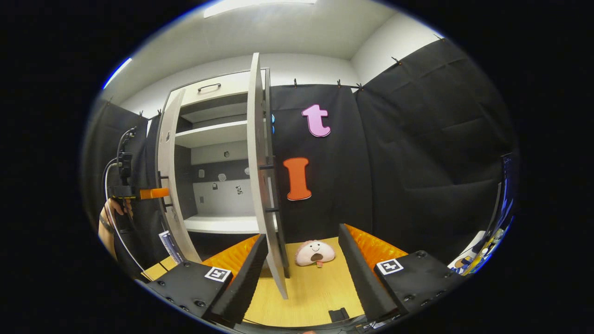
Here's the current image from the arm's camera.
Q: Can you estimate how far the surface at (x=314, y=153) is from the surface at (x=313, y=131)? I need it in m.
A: Just about 0.184 meters.
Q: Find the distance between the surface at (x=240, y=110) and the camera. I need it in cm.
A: That's 69.6 centimeters.
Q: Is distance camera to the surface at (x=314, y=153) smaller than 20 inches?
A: Nope
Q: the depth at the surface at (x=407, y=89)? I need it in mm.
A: 609 millimeters from the camera.
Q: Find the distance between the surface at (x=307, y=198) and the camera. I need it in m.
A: Roughly 1.016 meters.
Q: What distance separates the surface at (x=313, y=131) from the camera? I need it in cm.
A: Close to 102.5 centimeters.
